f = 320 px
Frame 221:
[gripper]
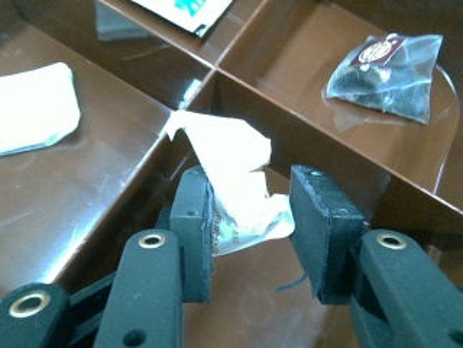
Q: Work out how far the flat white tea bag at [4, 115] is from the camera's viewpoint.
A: 5.5 inches
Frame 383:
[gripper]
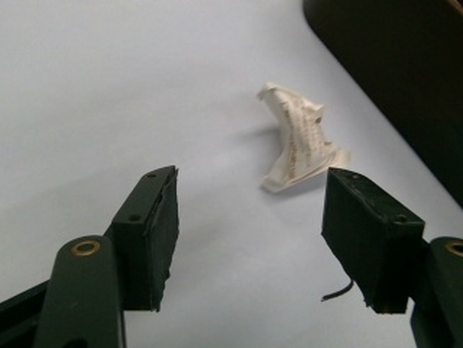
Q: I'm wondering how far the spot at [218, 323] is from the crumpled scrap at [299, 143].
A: 3.3 inches
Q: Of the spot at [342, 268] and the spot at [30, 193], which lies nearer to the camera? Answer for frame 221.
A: The spot at [342, 268]
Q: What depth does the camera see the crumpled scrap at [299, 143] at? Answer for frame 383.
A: 5.5 inches
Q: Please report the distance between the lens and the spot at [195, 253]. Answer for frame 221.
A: 2.9 inches
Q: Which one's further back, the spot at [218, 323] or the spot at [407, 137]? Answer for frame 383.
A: The spot at [407, 137]
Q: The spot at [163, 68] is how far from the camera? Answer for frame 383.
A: 6.7 inches
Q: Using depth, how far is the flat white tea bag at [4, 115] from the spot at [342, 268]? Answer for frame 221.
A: 6.0 inches
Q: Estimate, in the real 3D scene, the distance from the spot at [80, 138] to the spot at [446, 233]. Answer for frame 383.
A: 7.4 inches
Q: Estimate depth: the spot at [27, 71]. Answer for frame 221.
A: 6.1 inches
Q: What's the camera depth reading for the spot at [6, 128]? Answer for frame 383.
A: 5.6 inches
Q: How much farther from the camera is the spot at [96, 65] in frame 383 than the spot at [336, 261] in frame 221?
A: 3.4 inches
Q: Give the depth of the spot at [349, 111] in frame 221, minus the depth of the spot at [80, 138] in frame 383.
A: 1.2 inches
